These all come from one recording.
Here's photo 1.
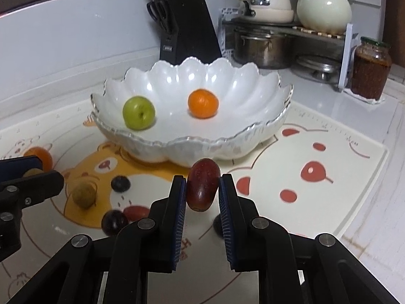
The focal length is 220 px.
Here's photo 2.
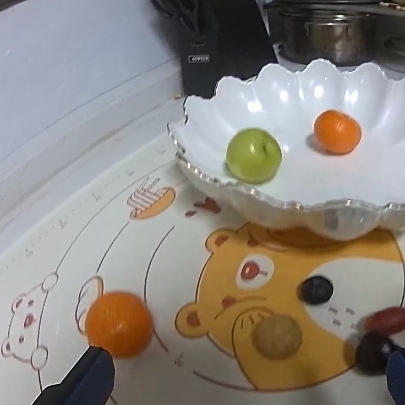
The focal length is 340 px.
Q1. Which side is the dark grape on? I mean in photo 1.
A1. left

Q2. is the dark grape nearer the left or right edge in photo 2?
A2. right

